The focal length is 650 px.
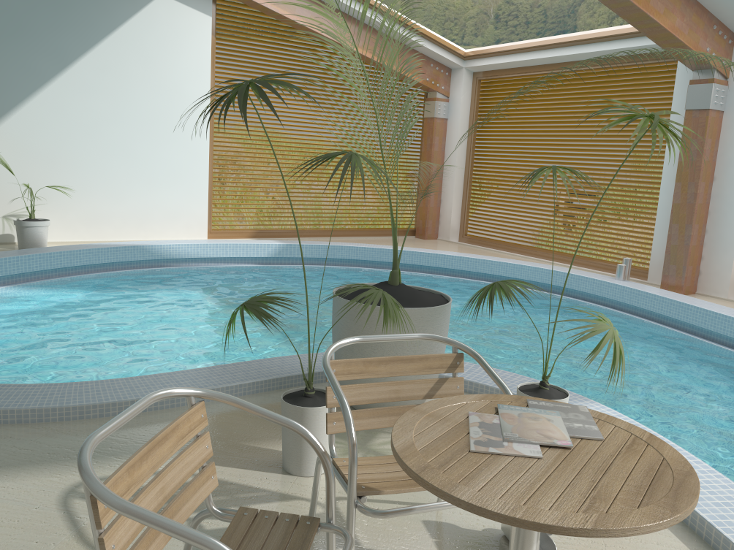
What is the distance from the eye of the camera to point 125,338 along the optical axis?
5.54m

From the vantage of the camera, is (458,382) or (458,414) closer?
(458,414)

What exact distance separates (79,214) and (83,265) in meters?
1.10

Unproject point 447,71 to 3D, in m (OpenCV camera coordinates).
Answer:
(1.42, -3.61, 11.46)

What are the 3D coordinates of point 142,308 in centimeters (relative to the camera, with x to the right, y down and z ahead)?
(-228, 34, 659)

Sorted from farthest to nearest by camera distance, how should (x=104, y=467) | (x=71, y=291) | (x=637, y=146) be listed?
(x=637, y=146) → (x=71, y=291) → (x=104, y=467)

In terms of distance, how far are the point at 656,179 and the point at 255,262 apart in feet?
18.9

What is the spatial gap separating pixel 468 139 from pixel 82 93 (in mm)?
6319

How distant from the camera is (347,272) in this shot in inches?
373

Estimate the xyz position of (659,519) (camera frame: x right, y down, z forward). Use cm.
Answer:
(57, 47, 125)

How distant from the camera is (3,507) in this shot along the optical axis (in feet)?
8.01

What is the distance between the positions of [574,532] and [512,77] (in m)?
10.7

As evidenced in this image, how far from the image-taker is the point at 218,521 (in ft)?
8.00

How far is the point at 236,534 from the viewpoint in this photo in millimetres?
1740

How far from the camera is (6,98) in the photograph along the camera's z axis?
8.16 m

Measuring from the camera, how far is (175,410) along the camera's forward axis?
3.44 meters

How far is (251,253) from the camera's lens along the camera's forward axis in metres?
9.44

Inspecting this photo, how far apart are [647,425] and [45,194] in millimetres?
7755

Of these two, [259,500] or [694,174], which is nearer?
[259,500]

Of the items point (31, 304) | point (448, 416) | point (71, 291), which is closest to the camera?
point (448, 416)

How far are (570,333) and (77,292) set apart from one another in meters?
5.31

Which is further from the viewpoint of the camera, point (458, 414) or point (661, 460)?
point (458, 414)

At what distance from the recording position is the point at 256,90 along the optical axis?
2378 millimetres
